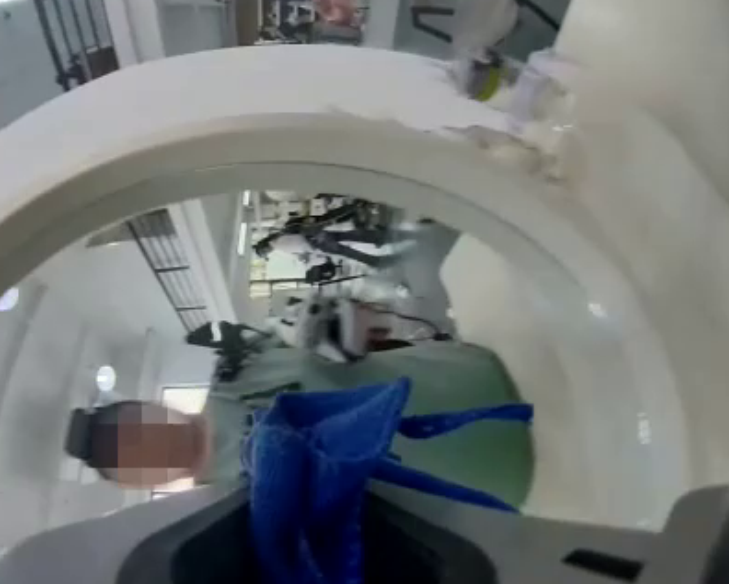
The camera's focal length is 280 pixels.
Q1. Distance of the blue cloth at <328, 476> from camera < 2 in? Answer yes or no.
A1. No

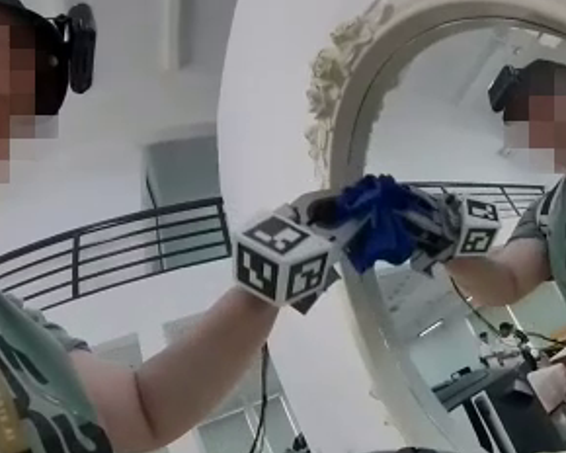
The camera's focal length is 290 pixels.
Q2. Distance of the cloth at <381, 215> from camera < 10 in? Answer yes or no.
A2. No

